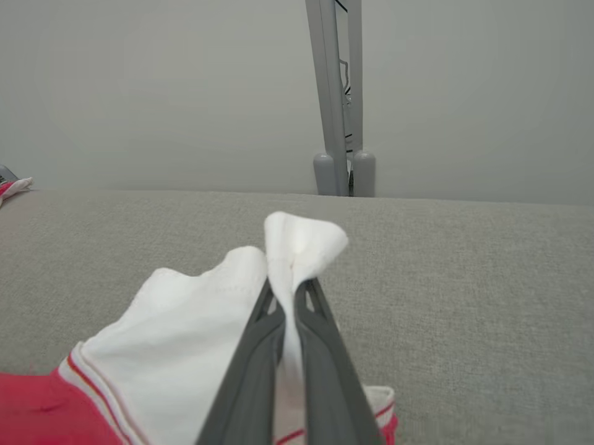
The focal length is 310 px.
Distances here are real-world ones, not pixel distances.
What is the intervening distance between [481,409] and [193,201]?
31.2cm

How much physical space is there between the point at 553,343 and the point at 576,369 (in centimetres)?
1.7

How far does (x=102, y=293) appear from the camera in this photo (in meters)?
0.251

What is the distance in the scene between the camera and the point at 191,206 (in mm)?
338

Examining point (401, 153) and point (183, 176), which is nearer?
point (401, 153)

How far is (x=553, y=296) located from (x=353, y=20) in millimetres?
371

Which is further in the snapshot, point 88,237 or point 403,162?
point 403,162

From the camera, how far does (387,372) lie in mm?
173

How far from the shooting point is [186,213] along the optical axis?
32.7 centimetres

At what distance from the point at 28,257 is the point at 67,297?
112 millimetres

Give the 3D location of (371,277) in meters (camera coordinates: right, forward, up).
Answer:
(0.055, 0.226, -0.041)

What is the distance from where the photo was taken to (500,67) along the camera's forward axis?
15.31 inches

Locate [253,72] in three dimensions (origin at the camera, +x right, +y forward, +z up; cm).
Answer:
(-6.5, 46.0, 21.9)

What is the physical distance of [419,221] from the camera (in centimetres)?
26.8

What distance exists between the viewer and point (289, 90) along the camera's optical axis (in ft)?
1.530

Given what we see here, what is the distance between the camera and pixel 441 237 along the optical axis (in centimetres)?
25.0

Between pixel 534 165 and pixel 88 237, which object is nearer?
pixel 88 237
